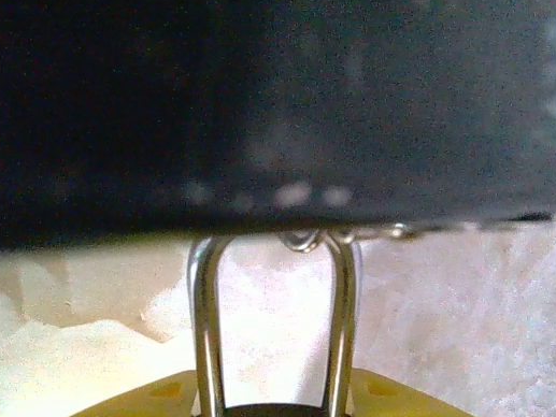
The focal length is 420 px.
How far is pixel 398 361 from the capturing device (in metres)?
0.19

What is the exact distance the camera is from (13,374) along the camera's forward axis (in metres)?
0.09

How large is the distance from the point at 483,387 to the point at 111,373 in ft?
0.78

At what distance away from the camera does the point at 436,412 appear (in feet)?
0.23

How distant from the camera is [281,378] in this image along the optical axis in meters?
0.14

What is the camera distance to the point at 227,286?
0.12 metres

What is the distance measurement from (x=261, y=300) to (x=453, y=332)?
5.22 inches

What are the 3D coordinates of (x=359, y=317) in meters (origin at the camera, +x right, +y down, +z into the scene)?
(0.032, 0.042, 0.163)

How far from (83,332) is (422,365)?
0.16m

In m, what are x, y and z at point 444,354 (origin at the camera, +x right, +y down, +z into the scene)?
(0.085, 0.075, 0.214)

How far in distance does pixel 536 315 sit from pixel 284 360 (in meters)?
0.23

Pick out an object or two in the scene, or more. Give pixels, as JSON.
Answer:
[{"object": "dark box", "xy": [275, 99]}]

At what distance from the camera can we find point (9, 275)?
8.4 cm

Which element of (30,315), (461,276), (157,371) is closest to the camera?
(30,315)

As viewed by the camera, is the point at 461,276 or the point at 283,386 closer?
the point at 283,386

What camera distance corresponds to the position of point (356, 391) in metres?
0.08

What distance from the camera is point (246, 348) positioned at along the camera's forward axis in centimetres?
12.9

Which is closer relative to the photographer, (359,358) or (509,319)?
(359,358)
